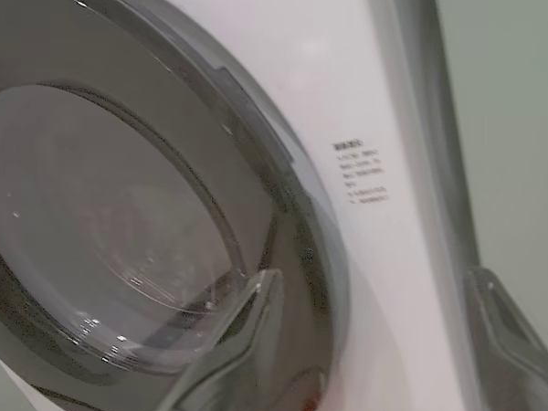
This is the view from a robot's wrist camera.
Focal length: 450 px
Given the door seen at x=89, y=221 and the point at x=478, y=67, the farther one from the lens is the door seen at x=89, y=221.
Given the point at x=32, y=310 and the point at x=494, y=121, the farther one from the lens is the point at x=32, y=310.
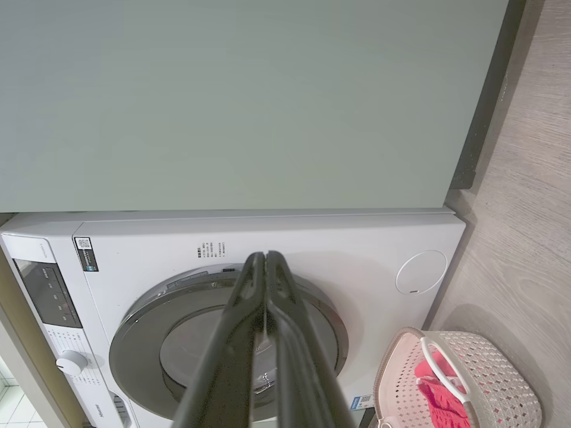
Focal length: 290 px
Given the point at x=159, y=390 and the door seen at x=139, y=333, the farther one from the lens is the point at x=159, y=390.
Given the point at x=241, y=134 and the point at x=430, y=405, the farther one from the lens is the point at x=430, y=405.
